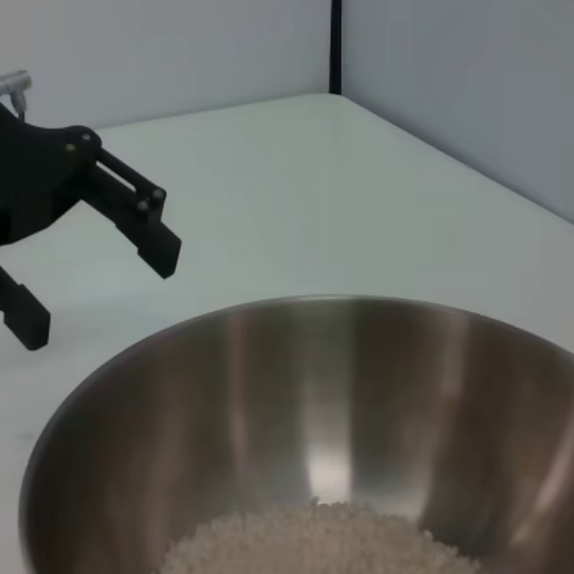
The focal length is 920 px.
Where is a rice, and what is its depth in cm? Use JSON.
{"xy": [322, 556], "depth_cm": 37.8}
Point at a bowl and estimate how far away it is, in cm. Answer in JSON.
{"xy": [345, 380], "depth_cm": 41.6}
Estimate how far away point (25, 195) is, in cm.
36.6
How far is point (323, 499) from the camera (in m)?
0.41
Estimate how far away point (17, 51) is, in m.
0.83
